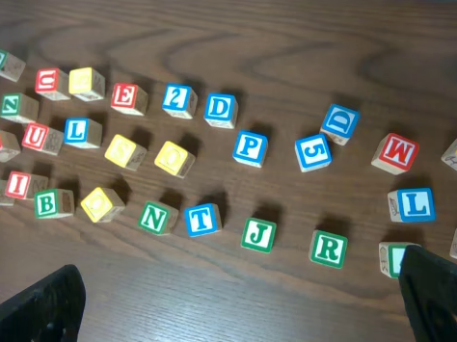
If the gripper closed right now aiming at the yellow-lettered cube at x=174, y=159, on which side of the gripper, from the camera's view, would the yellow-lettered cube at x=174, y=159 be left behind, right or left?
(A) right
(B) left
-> B
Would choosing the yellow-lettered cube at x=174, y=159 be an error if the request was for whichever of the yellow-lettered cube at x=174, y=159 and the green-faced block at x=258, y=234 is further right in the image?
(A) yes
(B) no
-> A
